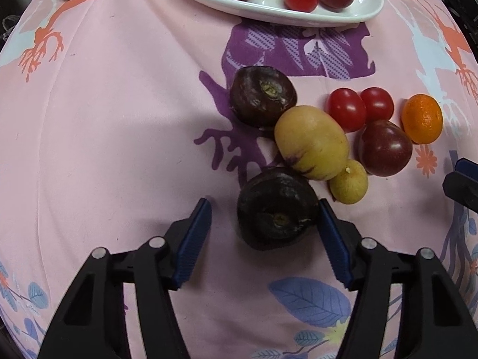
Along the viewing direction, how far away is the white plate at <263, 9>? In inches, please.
4.9in
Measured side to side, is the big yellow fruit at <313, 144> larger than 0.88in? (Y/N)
Y
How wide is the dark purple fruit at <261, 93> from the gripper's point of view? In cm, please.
4.2cm
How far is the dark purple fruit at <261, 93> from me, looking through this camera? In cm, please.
12.3cm
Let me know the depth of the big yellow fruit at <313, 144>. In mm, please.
102mm
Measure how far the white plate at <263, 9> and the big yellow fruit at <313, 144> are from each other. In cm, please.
10.0cm
